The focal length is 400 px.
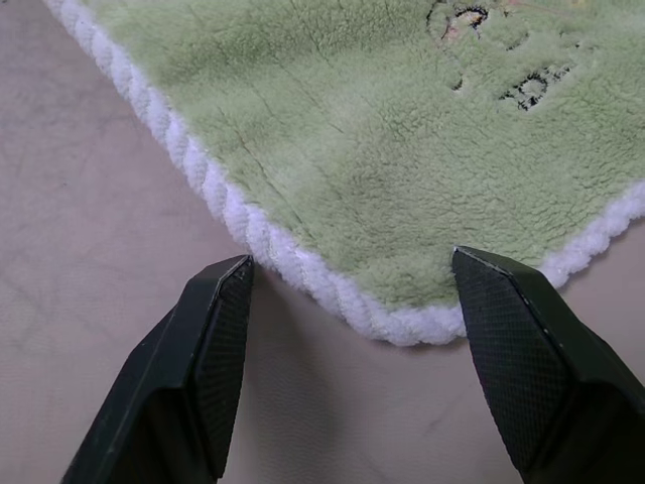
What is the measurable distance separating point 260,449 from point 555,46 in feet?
0.474

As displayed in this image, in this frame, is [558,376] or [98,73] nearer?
[558,376]

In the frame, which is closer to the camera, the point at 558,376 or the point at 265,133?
the point at 558,376

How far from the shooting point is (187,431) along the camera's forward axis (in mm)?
62

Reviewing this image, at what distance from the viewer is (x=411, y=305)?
98 mm

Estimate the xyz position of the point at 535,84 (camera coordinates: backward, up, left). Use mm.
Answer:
(-120, 48, -66)

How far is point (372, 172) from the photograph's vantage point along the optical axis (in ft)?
0.343

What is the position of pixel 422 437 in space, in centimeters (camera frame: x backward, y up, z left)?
(-9.6, -4.8, -2.6)

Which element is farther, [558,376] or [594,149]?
[594,149]

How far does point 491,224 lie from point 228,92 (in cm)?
7.9

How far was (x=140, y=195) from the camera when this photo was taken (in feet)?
0.356

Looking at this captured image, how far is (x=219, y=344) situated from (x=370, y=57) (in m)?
0.091

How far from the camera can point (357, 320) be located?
97mm

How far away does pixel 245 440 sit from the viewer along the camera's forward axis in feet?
0.305

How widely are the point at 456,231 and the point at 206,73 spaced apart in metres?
0.079

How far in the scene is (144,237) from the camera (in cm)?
10.6

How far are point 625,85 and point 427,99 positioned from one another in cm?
6.4

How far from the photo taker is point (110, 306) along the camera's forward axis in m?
0.100

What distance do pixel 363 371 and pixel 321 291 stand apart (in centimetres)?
2.3

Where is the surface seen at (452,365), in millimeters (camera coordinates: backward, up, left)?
(-102, -32, -35)

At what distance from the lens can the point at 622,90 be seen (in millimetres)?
120
